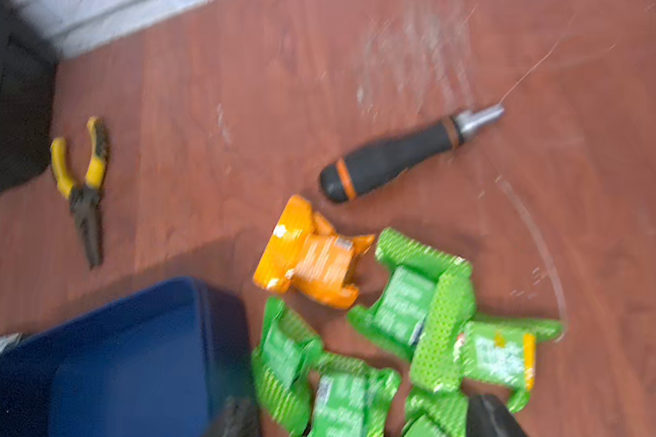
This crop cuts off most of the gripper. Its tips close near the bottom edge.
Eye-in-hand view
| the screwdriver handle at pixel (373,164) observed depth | 328 mm. |
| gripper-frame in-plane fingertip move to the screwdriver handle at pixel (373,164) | 1 mm right, 45 mm down. |
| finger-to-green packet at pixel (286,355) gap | 210 mm. |
